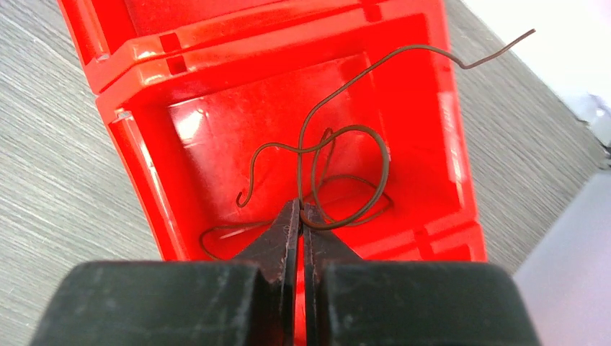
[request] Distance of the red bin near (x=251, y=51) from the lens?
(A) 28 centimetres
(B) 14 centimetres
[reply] B
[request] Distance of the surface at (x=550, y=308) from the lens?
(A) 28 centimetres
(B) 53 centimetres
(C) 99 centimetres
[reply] A
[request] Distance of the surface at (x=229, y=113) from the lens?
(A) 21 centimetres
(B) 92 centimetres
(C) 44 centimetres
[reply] A
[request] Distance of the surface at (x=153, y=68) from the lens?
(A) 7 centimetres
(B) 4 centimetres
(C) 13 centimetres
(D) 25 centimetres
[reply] C
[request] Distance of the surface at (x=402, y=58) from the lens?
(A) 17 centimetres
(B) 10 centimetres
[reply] A
